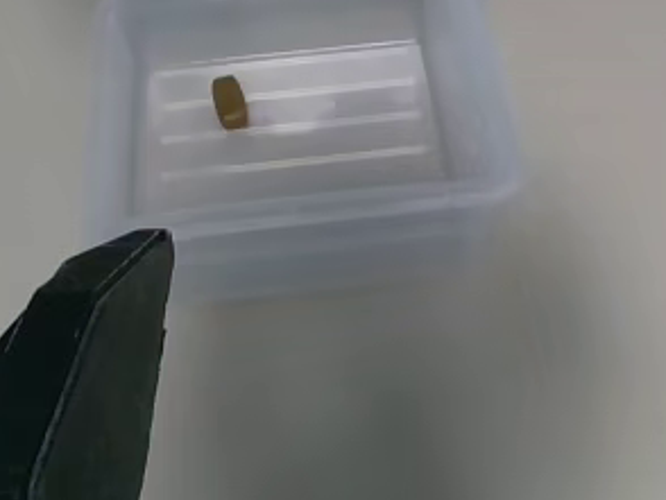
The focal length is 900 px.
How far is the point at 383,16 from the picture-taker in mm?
283

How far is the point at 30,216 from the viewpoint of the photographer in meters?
0.255

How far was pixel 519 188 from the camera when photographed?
245mm

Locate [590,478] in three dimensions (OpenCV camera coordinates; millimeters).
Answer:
(59, 53, 207)

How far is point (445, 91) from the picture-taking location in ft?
0.869

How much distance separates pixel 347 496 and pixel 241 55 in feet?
0.463

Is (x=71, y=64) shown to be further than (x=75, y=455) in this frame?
Yes

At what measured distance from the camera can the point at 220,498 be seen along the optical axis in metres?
0.211

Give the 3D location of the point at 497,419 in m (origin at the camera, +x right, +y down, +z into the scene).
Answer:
(0.039, 0.041, 0.216)

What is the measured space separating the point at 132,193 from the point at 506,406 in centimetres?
11.8

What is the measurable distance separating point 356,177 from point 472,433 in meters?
0.079

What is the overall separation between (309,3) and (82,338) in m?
0.214

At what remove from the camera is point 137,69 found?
276mm

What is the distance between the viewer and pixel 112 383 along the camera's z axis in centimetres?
9.8

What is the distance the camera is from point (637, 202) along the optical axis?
0.798ft

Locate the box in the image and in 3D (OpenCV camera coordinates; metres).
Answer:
(304,100), at (-0.009, -0.045, 0.269)

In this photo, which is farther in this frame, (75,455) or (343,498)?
(343,498)

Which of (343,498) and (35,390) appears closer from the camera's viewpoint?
(35,390)
